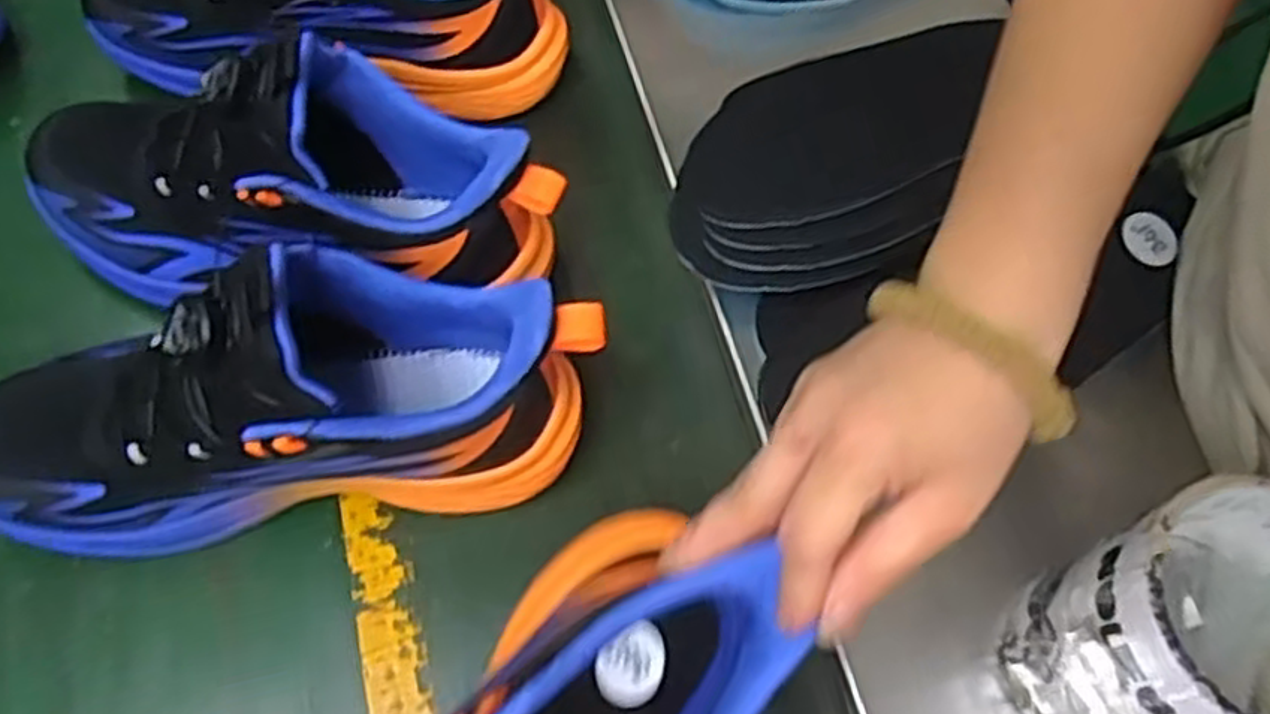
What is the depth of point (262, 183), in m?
0.406
